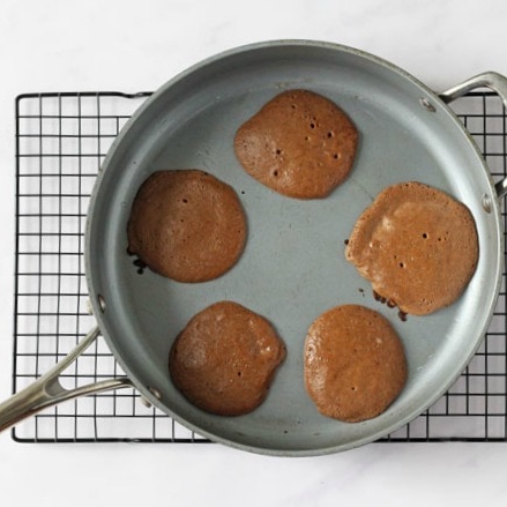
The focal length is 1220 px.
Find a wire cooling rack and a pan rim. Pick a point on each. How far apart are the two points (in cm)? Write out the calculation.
Wire cooling rack: pixel (474, 401), depth ≈ 90.5 cm
Pan rim: pixel (97, 296), depth ≈ 84.9 cm
Gap across the image ≈ 28.3 cm
Depth gap = 90.5 − 84.9 = 5.6 cm
Distance = √(gap across the image² + depth gap²) = √(28.3² + 5.6²) = 28.8 cm
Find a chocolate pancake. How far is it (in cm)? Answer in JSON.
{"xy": [415, 247], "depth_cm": 88.2}
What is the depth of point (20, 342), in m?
0.907
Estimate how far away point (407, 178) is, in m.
0.895
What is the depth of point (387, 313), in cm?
88.9
